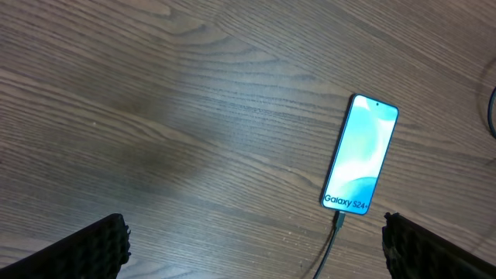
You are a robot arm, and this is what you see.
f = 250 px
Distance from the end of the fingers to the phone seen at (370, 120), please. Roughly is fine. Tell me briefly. That's about 298 mm.
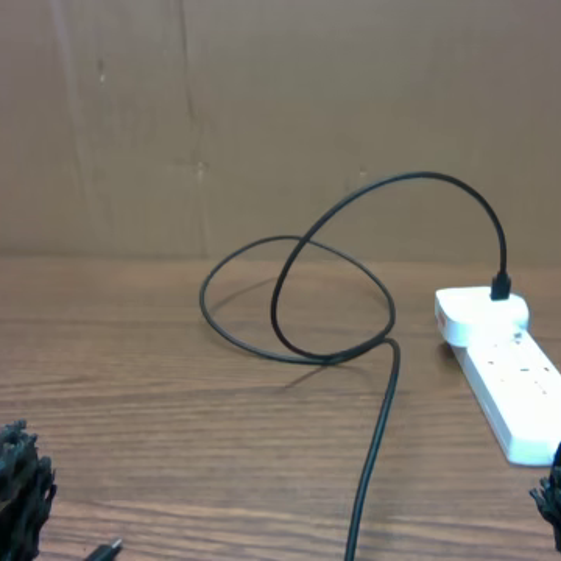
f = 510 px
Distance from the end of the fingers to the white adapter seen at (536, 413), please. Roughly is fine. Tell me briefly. That's about 293 mm.
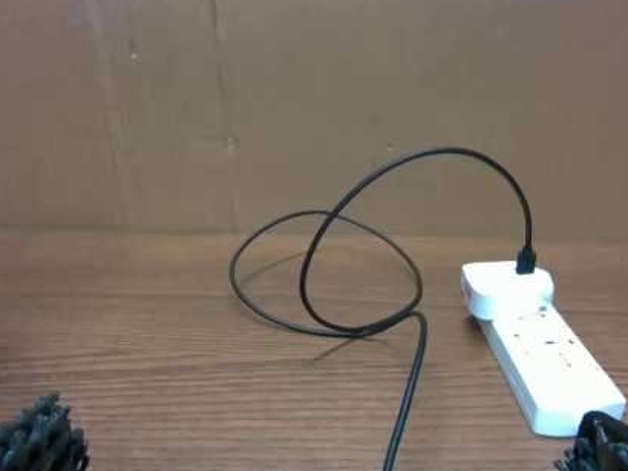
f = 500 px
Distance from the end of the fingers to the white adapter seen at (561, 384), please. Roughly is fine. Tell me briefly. That's about 295 mm.
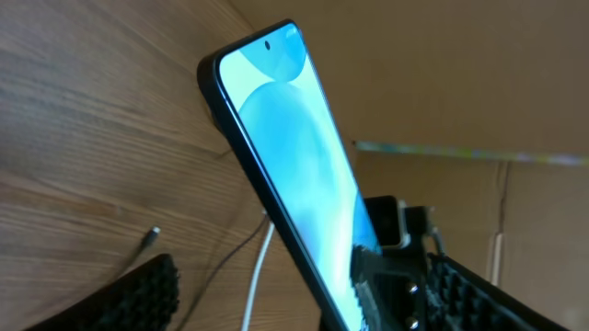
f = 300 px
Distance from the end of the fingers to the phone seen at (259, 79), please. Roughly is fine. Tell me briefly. That's about 67 mm.
